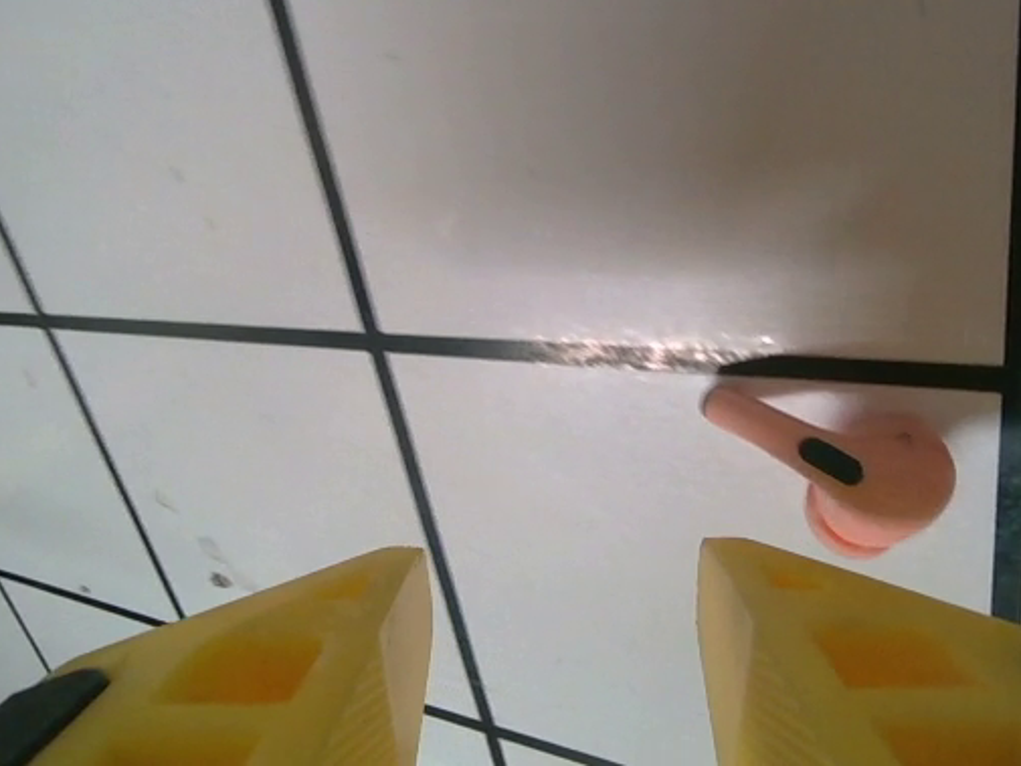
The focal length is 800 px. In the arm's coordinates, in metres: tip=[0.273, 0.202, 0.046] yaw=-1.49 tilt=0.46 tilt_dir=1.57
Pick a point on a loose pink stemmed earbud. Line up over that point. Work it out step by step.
Loose pink stemmed earbud: at (852, 477)
Spot straight below the gripper: (664, 420)
Gap right in the image ≈ 0.029 m
Gap up in the image ≈ 0.006 m (as if seen from straight overhead; perspective puts the point's pixel below the landing spot)
Image right, in the arm's axes = (cos(yaw), sin(yaw)) = (cos(-1.49), sin(-1.49)) = (0.081, -0.997)
Image up, in the arm's axes = (-sin(yaw), cos(yaw)) = (0.997, 0.081)
Move = gap right · image right + gap up · image up = 0.029 · (0.081, -0.997) + 0.006 · (0.997, 0.081) = (0.008, -0.028) m
Target = tip + move = (0.273, 0.202) + (0.008, -0.028) = (0.281, 0.174) m
Length of the move = √(0.008² + (-0.028)²) = 0.029 m
Already lined up (within 0.02 m)? 0.029 ≥ 0.02, so no
